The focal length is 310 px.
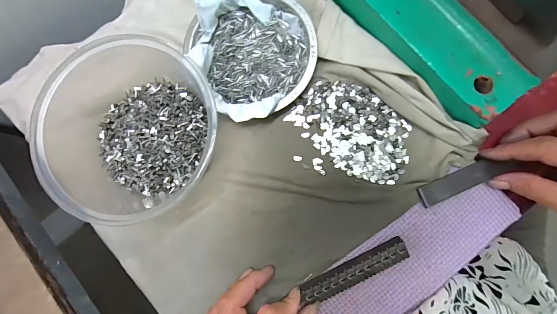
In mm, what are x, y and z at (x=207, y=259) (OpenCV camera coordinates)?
(-65, 92, 280)

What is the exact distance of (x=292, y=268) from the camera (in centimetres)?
28.0

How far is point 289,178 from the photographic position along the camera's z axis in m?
0.284

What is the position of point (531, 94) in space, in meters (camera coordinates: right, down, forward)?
(0.242, -0.060, 0.296)

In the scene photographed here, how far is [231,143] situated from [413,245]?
189mm

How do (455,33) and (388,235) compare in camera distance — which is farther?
(388,235)

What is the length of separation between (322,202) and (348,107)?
9.1 cm

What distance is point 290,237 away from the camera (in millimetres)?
282

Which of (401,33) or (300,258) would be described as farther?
(300,258)

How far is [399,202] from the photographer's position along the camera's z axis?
0.273 meters

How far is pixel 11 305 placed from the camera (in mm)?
260

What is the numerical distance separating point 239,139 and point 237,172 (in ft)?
0.105

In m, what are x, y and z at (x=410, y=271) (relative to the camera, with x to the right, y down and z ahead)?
(0.116, 0.101, 0.277)

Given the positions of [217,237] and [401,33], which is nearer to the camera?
[401,33]

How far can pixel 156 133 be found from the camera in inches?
10.63

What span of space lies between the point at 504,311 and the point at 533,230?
0.547 feet

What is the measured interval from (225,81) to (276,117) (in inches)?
2.35

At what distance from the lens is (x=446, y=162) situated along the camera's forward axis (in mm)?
274

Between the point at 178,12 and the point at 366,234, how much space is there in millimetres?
292

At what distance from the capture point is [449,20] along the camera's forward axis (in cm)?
24.2

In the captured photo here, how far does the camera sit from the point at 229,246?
282mm
